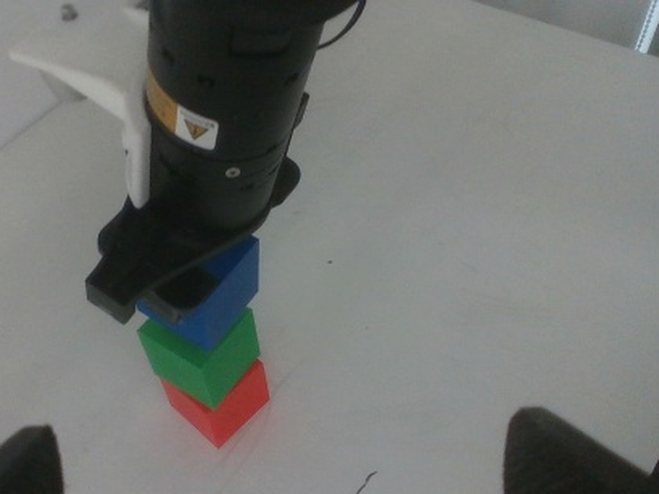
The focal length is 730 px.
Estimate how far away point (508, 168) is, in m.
0.633
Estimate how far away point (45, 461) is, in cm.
11.1
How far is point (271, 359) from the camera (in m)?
0.548
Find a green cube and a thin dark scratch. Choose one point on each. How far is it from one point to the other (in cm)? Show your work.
Green cube: at (205, 372), depth ≈ 41.2 cm
Thin dark scratch: at (373, 472), depth ≈ 47.7 cm
Gap across the image ≈ 12.7 cm
Depth gap = 47.7 - 41.2 = 6.5 cm
Total distance = sqrt(gap across the image^2 + depth gap^2) = sqrt(12.7^2 + 6.5^2) = 14.3 cm
